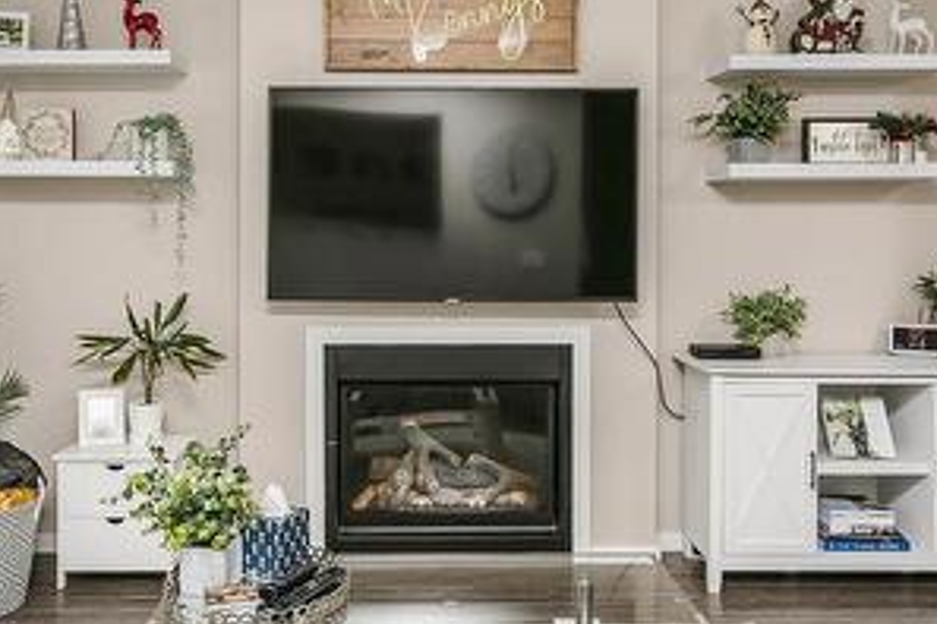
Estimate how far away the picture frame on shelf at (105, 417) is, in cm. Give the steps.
Endpoints: (102, 387), (102, 446)
True span ≈ 22.0 cm
Span in the image = 446 - 387 = 59 px
Focal length ≈ 1170 px
Distance from the camera = focal length * true span / span in the image = 1170 * 22.0 / 59 = 436.3 cm
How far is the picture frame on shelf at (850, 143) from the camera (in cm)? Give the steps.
Endpoints: (800, 139), (886, 140)
True span ≈ 33.4 cm
Span in the image = sqrt((886 - 800)^2 + (140 - 139)^2) = 86 px
Distance from the camera = focal length * true span / span in the image = 1170 * 33.4 / 86 = 454.4 cm
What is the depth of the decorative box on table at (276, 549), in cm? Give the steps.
Endpoints: (266, 515), (266, 583)
True span ≈ 15.9 cm
Span in the image = 583 - 515 = 68 px
Distance from the camera = focal length * true span / span in the image = 1170 * 15.9 / 68 = 273.6 cm
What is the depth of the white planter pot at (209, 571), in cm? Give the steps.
Endpoints: (176, 571), (241, 571)
True span ≈ 14.3 cm
Span in the image = 241 - 176 = 65 px
Distance from the camera = focal length * true span / span in the image = 1170 * 14.3 / 65 = 257.4 cm
